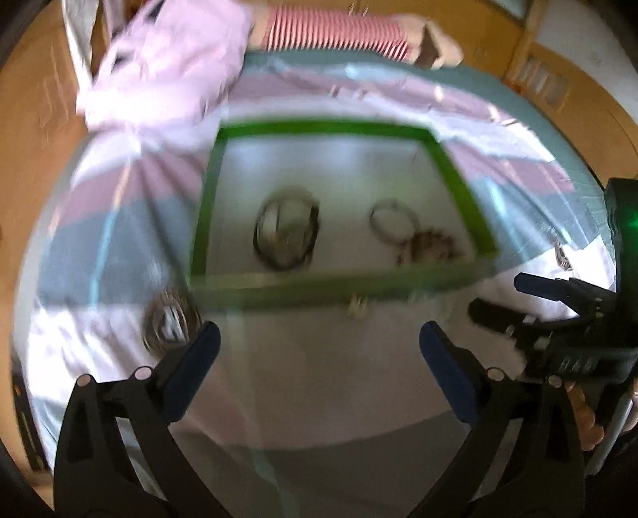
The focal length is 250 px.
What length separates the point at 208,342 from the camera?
98 mm

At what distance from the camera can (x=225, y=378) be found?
18.8cm

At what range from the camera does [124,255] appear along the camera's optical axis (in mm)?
234

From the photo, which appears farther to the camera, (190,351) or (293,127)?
(293,127)

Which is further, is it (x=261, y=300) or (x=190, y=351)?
(x=261, y=300)

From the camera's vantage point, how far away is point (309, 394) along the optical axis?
0.620 feet

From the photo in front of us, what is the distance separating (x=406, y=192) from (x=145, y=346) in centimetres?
35.9

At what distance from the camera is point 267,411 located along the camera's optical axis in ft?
0.584

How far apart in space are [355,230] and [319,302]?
9.3 centimetres

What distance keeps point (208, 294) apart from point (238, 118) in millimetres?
344

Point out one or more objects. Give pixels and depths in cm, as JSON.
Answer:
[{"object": "striped bedspread", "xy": [119, 222], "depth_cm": 25.5}]

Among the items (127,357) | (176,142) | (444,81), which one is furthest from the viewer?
(444,81)

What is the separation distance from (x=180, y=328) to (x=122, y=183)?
27.3cm

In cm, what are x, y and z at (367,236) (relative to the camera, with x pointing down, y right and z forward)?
(-1.9, 5.4, 27.0)

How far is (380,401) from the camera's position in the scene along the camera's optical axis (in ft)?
0.618

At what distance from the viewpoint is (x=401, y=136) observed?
0.298 metres

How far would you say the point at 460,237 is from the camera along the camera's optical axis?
0.264 meters

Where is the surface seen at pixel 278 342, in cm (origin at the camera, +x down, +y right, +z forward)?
(8.1, -3.7, 21.0)
